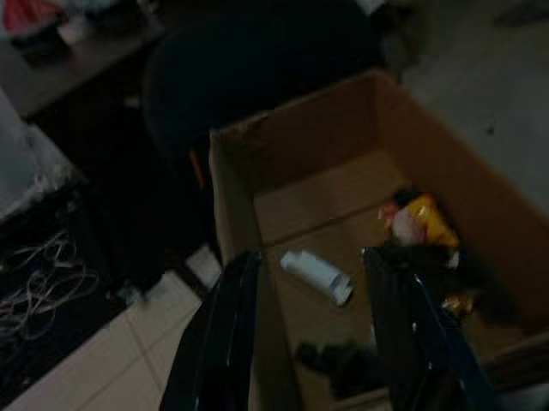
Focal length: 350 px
**Question:** Is the surface at (x=27, y=59) less than 500 mm from the camera?
**Answer:** no

**Question:** Would the surface at (x=484, y=321) be more than 700 mm from the camera in this shot?
**Answer:** no

**Question:** What's the spatial distance between the surface at (x=220, y=197) and the surface at (x=57, y=328)?
**Answer:** around 950 mm

**Question:** How far back from the lens is the surface at (x=220, y=197)?
**Answer:** around 462 mm

**Question:** how far away is the surface at (x=315, y=377) from the camera in this shot
**Answer:** around 432 mm

**Question:** Find the depth of the surface at (x=57, y=328).
**Answer:** around 1082 mm

**Question:** please estimate depth for the surface at (x=15, y=66)
**Answer:** around 839 mm

